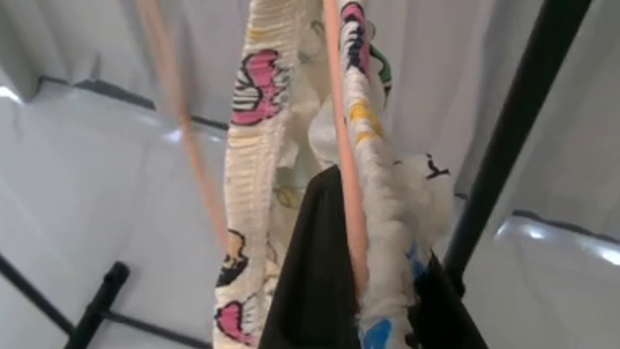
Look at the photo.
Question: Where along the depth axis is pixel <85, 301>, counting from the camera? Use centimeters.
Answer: 125 centimeters.

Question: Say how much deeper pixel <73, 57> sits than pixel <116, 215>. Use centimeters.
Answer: That's about 22 centimeters.

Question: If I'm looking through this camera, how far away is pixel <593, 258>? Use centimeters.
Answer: About 128 centimeters from the camera.

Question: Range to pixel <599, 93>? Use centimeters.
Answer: Approximately 102 centimeters.

